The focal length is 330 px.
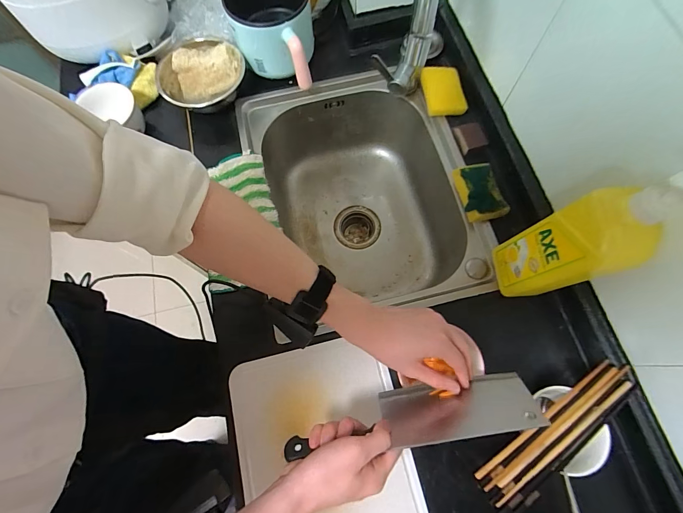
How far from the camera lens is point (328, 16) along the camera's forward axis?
0.74 m

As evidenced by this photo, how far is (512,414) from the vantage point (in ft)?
1.21

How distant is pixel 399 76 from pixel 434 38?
16.8 cm

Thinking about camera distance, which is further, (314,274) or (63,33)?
(63,33)

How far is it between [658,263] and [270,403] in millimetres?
578

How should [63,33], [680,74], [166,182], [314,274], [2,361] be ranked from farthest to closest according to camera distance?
[63,33] > [680,74] > [314,274] > [166,182] > [2,361]

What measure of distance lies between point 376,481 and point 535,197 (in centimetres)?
48.1

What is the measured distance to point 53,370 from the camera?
0.27 metres

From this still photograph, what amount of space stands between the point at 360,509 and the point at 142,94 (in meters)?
0.83

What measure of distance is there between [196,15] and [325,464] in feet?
2.81

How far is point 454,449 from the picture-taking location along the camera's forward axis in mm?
481

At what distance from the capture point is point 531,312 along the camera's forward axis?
1.767 feet

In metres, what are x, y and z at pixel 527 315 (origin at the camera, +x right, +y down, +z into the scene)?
(0.301, 0.095, 0.541)

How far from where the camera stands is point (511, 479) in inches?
16.11

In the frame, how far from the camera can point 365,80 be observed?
698 mm

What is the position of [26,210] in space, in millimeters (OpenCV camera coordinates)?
(-206, -30, 219)

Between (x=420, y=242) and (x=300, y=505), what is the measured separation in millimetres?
585

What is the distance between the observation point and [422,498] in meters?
0.46

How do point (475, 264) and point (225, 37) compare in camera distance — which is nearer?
point (475, 264)

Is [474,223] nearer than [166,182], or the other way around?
[166,182]

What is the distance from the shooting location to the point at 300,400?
496 mm

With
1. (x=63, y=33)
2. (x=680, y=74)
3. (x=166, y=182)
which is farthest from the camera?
(x=63, y=33)

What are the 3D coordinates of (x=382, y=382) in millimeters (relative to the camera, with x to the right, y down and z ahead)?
(59, 183, 488)
